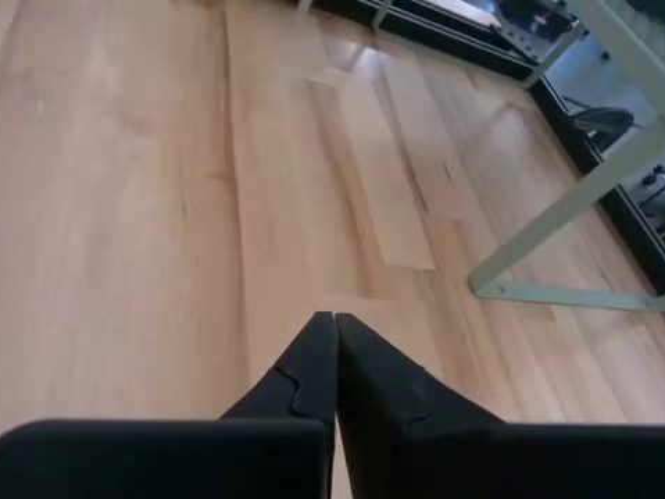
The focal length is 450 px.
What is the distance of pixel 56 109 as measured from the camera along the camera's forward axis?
24.0 centimetres

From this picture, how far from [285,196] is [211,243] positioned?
64 millimetres

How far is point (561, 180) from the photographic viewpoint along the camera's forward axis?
475 millimetres

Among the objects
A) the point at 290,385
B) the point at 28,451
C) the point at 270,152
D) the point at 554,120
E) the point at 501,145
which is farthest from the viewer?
the point at 554,120

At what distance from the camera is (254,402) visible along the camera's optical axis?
62 mm

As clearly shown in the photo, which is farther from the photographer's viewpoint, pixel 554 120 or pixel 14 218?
pixel 554 120

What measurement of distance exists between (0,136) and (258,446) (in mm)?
253

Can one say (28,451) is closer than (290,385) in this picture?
Yes

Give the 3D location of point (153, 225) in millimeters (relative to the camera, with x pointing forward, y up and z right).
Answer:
(226, 12, -93)

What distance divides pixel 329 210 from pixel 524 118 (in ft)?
1.123

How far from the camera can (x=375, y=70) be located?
17.10 inches

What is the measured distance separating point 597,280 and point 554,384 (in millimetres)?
141

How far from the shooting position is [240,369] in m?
0.204

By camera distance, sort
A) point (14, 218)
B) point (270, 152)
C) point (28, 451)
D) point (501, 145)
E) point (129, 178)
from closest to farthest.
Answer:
point (28, 451)
point (14, 218)
point (129, 178)
point (270, 152)
point (501, 145)

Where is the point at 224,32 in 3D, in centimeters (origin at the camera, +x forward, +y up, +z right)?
(35.6, 17.4, -8.8)

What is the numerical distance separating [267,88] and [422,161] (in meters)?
0.138

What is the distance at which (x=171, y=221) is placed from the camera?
0.761 feet

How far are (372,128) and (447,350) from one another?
0.192 meters

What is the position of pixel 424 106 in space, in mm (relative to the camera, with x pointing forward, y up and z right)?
(434, 135, 86)

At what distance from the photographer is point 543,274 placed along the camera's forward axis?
361 millimetres

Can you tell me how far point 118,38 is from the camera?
0.972 feet

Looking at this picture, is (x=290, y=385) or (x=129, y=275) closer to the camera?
(x=290, y=385)

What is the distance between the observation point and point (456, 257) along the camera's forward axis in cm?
32.3
